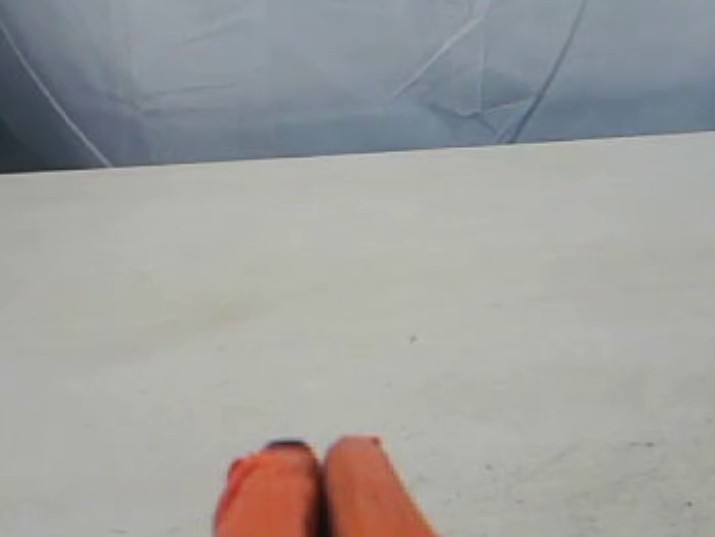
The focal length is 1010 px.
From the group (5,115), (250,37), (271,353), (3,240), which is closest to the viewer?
(271,353)

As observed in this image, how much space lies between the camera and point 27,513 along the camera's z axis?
40.2 centimetres

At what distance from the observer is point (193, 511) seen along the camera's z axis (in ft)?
1.315

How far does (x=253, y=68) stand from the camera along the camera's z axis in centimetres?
73.1

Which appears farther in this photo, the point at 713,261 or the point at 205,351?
the point at 713,261

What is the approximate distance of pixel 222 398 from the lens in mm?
463

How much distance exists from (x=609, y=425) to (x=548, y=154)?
0.291 meters

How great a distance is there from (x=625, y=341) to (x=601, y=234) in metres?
0.111

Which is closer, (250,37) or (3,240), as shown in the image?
(3,240)

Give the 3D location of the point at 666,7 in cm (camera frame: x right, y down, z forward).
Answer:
(22.2, -18.8, 73.7)

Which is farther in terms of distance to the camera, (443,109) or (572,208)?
(443,109)

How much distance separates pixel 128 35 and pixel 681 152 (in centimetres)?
39.4

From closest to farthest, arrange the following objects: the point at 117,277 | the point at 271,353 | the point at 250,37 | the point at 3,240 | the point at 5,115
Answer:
the point at 271,353 → the point at 117,277 → the point at 3,240 → the point at 250,37 → the point at 5,115

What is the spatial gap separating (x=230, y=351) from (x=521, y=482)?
6.32 inches

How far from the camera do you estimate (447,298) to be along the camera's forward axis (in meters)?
0.535

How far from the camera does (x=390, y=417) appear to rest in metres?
0.450

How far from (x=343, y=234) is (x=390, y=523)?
0.508 m

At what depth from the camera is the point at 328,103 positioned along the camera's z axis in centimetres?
75.1

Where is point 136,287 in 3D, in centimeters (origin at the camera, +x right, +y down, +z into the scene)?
(-12.2, 1.1, 55.2)

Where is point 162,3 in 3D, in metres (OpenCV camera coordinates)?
(-0.137, -0.187, 0.703)

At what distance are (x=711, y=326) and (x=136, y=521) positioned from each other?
11.49 inches

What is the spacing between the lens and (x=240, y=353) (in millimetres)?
495

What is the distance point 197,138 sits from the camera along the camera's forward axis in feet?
2.477
